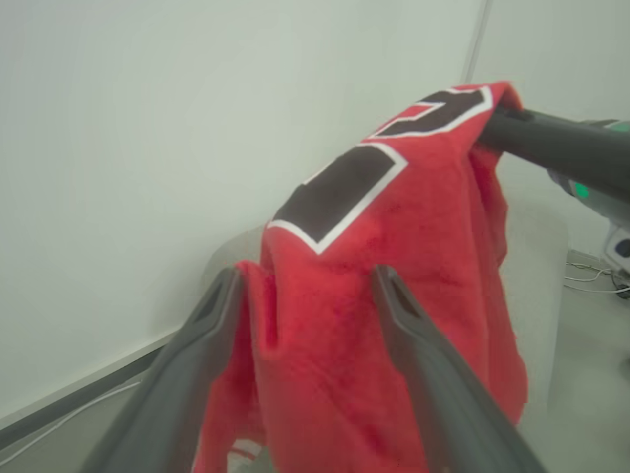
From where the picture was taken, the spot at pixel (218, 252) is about 0.57 m away.
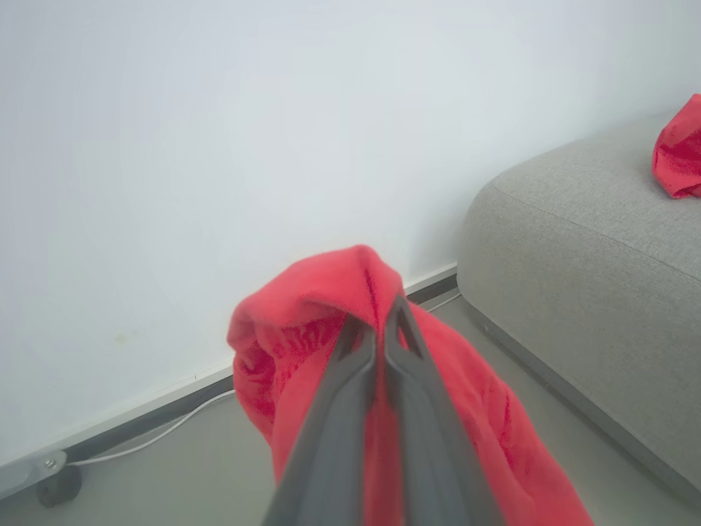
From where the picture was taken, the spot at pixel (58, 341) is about 0.54 m away.
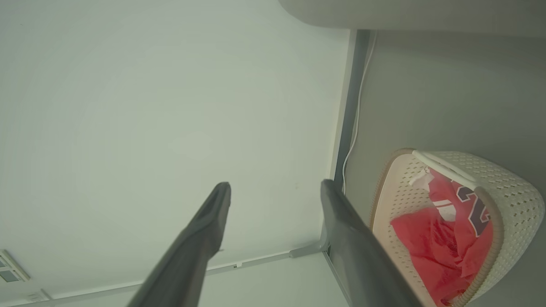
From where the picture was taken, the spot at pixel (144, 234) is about 0.81 m away.
